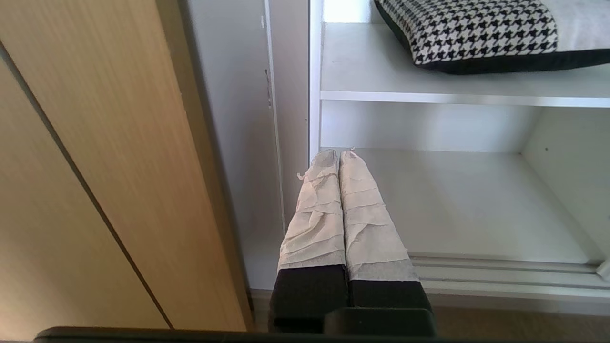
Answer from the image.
Determine whether the surface at (123, 204) is positioned farther from the camera than the surface at (503, 209). True or false? Answer: False.
I want to know how far the surface at (503, 181) is from the camera. Measure in mm. Roughly is fine. Answer: 962 mm.
Estimate the real-world distance between the surface at (123, 204) and the surface at (172, 123). Measure in mm. Roughly is fine. Answer: 144 mm.
What's the distance to the surface at (431, 274) from the camera position in mm? Roughly is fine. Answer: 758 mm.
